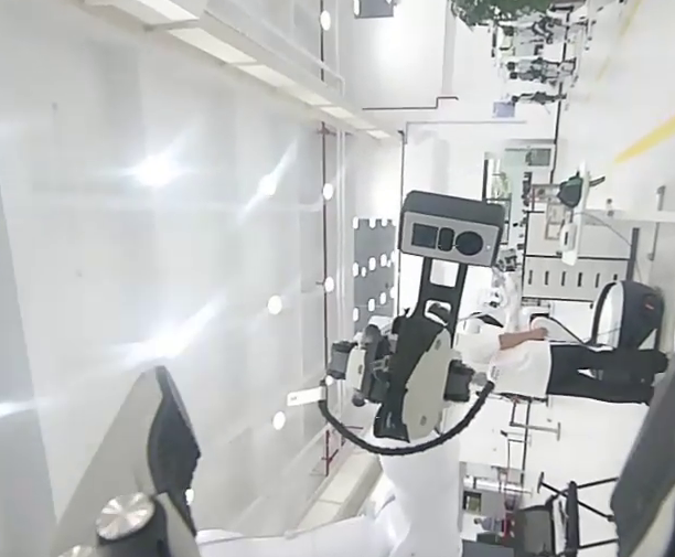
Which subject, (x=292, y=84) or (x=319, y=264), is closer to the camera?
(x=292, y=84)

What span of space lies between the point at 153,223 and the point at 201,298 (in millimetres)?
931

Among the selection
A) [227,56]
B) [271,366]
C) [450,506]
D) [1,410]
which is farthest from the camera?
[271,366]

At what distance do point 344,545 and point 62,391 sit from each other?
4.189 meters

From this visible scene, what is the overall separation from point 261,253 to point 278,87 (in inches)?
80.56

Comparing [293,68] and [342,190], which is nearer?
[293,68]

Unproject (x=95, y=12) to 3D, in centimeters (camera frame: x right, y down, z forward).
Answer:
(-186.8, -207.9, 457.1)

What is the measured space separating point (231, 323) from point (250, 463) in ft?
5.968

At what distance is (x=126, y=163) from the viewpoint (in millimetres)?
4834

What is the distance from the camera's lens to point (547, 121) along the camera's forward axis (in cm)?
647.8

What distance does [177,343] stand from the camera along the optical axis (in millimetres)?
5201

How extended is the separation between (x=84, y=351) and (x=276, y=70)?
11.833ft

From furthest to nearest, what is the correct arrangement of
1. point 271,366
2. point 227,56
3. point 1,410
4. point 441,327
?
point 271,366 → point 227,56 → point 1,410 → point 441,327

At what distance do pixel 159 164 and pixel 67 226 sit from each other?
3.847 ft

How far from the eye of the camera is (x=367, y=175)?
7.620 metres

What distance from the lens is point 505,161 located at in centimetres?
665.3

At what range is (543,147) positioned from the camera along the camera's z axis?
21.039ft

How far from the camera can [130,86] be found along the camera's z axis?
16.321ft

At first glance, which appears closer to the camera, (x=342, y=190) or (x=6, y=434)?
(x=6, y=434)

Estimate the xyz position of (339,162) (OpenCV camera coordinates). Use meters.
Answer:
(0.105, -1.664, 7.624)

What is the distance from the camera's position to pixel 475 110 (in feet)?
22.639

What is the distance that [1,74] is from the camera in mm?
4001

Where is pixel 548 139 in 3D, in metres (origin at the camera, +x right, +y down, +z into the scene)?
(2.868, -1.836, 6.460)
